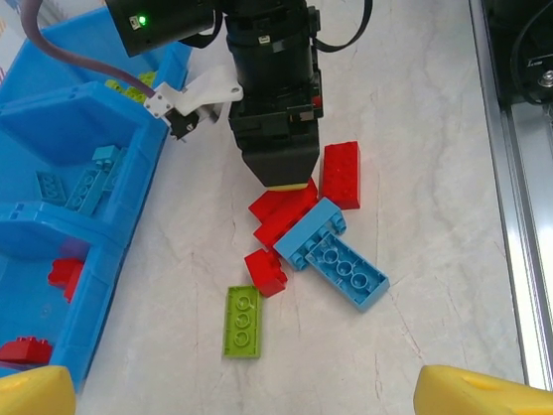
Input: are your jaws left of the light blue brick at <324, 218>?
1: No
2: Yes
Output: 2
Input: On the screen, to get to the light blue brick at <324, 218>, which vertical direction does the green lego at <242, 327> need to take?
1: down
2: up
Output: 2
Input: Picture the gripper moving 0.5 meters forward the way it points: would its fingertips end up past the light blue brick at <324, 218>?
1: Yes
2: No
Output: 1
